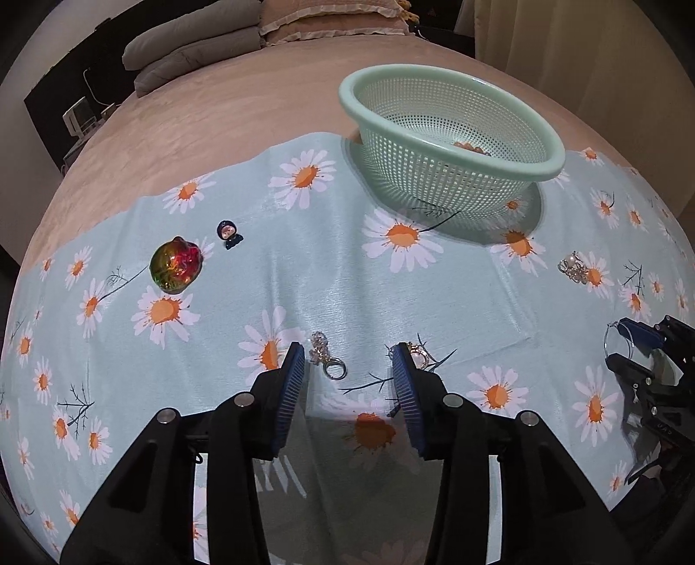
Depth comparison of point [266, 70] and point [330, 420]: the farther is point [266, 70].
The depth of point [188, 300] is 0.172 m.
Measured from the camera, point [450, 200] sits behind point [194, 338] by 0.030 m.
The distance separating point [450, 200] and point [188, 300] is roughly 0.210 m.
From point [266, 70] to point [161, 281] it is 0.597 m.
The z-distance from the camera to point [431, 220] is 0.200 m.
